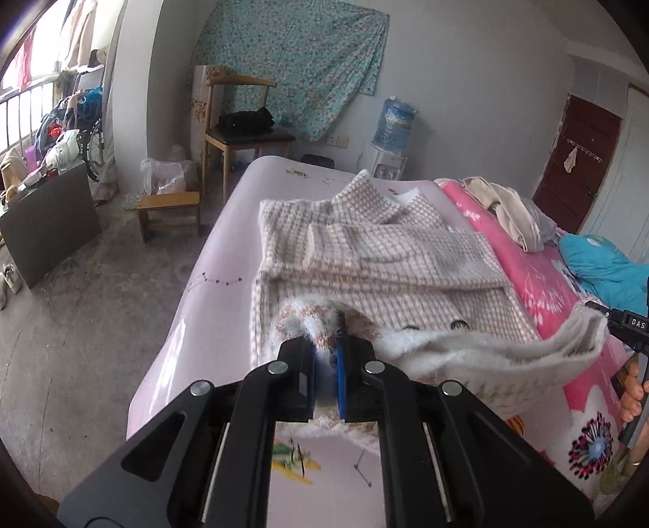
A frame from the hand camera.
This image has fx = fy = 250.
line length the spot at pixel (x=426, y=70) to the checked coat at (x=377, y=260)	77.5 in
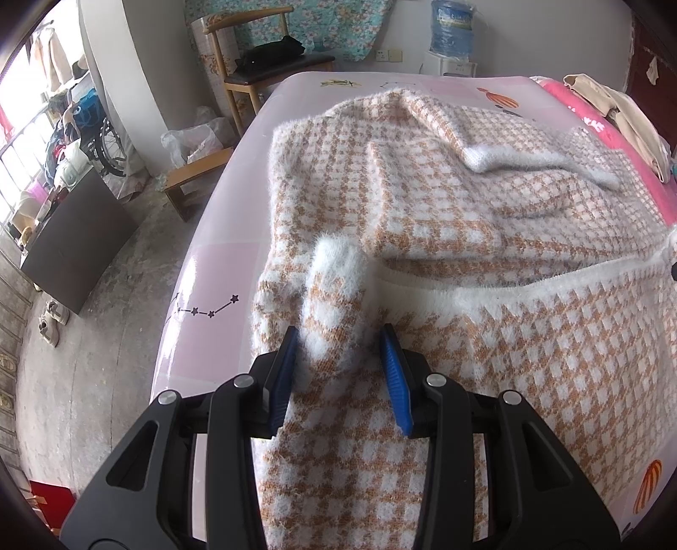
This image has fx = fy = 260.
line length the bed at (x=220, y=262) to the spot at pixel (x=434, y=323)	5.7 in
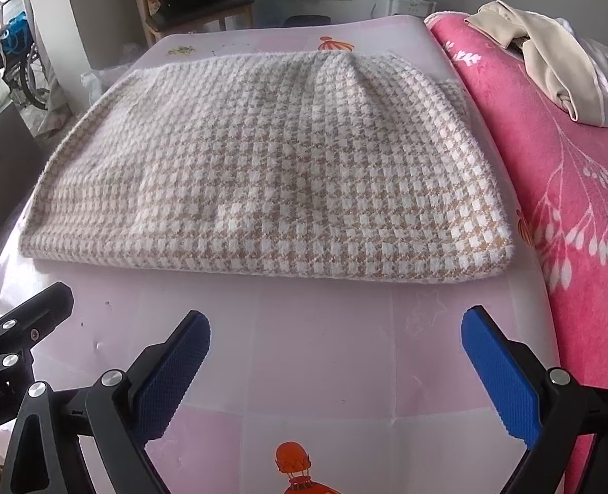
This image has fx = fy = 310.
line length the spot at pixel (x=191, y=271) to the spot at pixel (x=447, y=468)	9.2 in
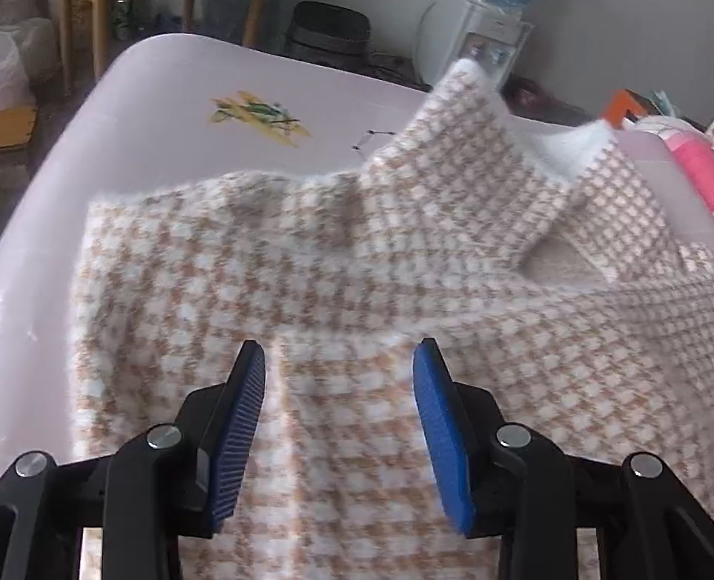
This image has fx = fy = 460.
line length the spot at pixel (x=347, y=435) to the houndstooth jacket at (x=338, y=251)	3.7 in
